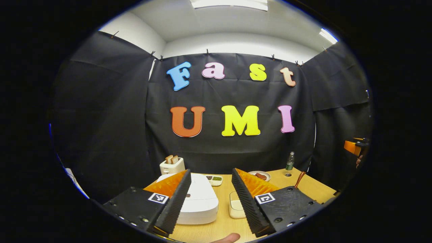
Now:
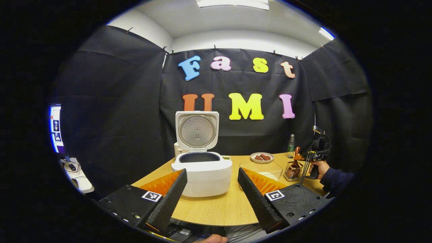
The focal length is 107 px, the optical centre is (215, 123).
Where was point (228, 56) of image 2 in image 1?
[222, 62]
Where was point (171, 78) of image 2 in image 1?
[158, 87]
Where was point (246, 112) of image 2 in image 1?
[240, 127]
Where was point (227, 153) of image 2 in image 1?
[219, 172]
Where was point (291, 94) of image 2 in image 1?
[291, 105]
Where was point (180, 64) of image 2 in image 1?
[168, 72]
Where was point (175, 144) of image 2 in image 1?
[161, 165]
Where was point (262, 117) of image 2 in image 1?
[258, 132]
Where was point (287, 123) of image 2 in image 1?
[286, 137]
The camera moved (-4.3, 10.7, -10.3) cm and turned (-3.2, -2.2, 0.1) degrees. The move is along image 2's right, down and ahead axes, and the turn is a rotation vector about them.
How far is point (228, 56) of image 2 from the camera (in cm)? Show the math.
Same point in image 1: (222, 62)
Lens distortion: too large to triangulate
Depth by eye ≈ 98.2 cm
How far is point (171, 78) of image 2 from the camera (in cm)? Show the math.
Same point in image 1: (158, 87)
Lens distortion: too large to triangulate
Depth by eye ≈ 98.5 cm
